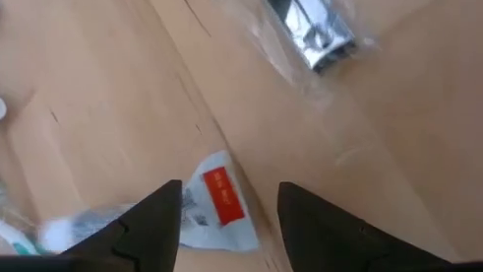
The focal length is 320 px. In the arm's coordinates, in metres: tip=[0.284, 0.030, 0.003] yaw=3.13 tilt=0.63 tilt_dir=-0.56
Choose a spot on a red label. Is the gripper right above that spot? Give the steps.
Red label: at (221, 204)
Where the gripper would land: (252, 186)
Offset right in the image ~ -0.011 m
Offset up in the image ~ -0.008 m
Image right, in the arm's axes = (cos(yaw), sin(yaw)) = (cos(3.13), sin(3.13)) = (-1.000, 0.012)
Image up, in the arm's axes = (-sin(yaw), cos(yaw)) = (-0.012, -1.000)
Move = offset right * image right + offset up * image up = -0.011 * (-1.000, 0.012) + (-0.008) * (-0.012, -1.000) = (0.011, 0.008) m
Goal = tip + move = (0.284, 0.030) + (0.011, 0.008) = (0.295, 0.038) m
Distance to move = sqrt(0.011**2 + 0.008**2) = 0.014 m
Lined up (within 0.02 m)? 0.014 < 0.02, so yes
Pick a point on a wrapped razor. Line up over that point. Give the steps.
Wrapped razor: at (297, 13)
Where the gripper would land: (252, 186)
Offset right in the image ~ 0.019 m
Offset up in the image ~ 0.056 m
Image right, in the arm's axes = (cos(yaw), sin(yaw)) = (cos(3.13), sin(3.13)) = (-1.000, 0.012)
Image up, in the arm's axes = (-sin(yaw), cos(yaw)) = (-0.012, -1.000)
Move = offset right * image right + offset up * image up = 0.019 * (-1.000, 0.012) + 0.056 * (-0.012, -1.000) = (-0.020, -0.056) m
Goal = tip + move = (0.284, 0.030) + (-0.020, -0.056) = (0.264, -0.026) m
Distance to move = sqrt((-0.020)**2 + (-0.056)**2) = 0.059 m
Lined up before the move (within 0.02 m)? 0.059 >= 0.02, so no
